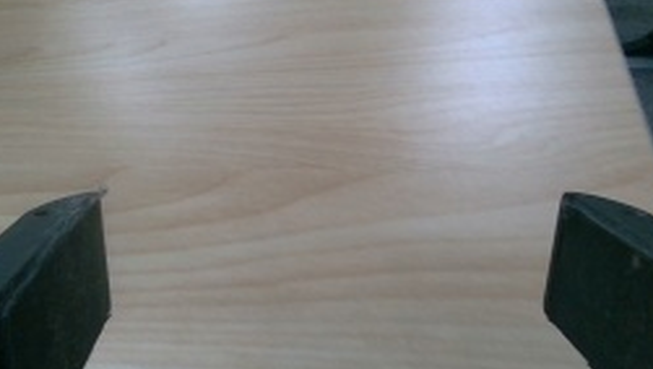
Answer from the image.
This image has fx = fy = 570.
> Please estimate how far the surface at column 287, row 211 lies from the surface at column 290, row 362. Measure in centimeters.
about 5.9 cm
> Estimate how far from the lens the surface at column 126, row 165 is. Measure in centimeters.
about 23.3 cm
> Is the surface at column 264, row 68 less than 61 cm away from where the picture was taken? Answer yes or no.
yes
> 27 cm: is the surface at column 191, row 289 farther than that from the camera? Answer yes or no.
no
> camera to the surface at column 571, row 146 distance pls
Measure in centimeters.
about 21.1 cm
> please estimate depth for the surface at column 287, row 211
Measure in centimeters.
about 20.5 cm
> Distance between the surface at column 126, row 165 and the surface at column 571, row 146 please
Measure in centimeters.
about 17.4 cm
